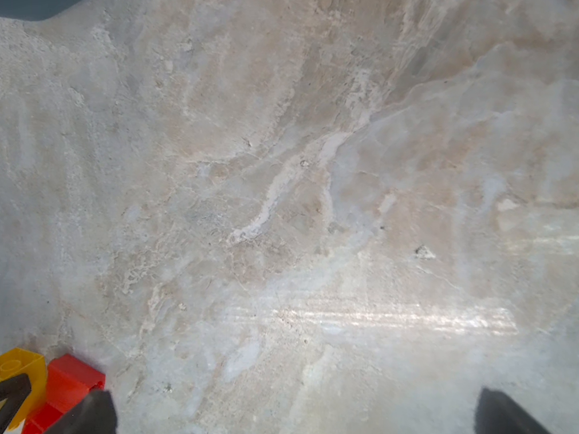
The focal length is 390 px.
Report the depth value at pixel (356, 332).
Approximately 8.4in.

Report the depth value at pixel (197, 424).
Approximately 10.6in.

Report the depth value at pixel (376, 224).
Approximately 7.8in.

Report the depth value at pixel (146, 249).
Approximately 10.0in.

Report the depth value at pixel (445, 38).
Approximately 6.7in.

